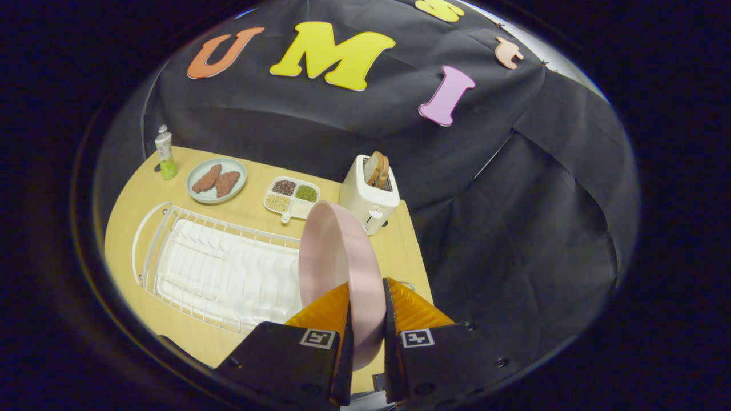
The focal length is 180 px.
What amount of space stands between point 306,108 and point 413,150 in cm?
46.1

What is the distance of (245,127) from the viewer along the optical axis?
486mm

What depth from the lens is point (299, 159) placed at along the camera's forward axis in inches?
26.13

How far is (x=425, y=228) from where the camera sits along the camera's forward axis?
1.113 m

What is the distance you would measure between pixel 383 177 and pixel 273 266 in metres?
0.384

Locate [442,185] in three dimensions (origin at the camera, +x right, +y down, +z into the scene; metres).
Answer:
(0.367, -0.141, 0.881)

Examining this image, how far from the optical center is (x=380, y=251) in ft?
1.794

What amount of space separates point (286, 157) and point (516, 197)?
0.981 m

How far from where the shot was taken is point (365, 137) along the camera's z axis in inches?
25.14

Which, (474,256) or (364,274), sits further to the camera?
(474,256)

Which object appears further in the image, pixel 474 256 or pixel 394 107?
pixel 474 256

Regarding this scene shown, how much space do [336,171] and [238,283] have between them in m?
0.600

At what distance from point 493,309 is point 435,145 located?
87.3cm

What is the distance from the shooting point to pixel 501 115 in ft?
1.847

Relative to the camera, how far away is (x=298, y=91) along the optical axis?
0.442 m

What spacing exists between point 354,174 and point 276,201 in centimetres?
25.7

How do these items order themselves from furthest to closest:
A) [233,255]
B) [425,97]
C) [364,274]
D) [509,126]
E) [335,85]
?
[509,126] > [425,97] > [335,85] > [233,255] > [364,274]

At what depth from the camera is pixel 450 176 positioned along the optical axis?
837mm

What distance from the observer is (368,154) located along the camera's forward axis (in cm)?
70.0

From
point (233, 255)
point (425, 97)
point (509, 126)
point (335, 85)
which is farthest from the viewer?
point (509, 126)

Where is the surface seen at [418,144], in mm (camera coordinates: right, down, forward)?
(194, -306, 691)

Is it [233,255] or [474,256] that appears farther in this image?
[474,256]

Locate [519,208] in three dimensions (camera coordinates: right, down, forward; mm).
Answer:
(631, -9, 586)
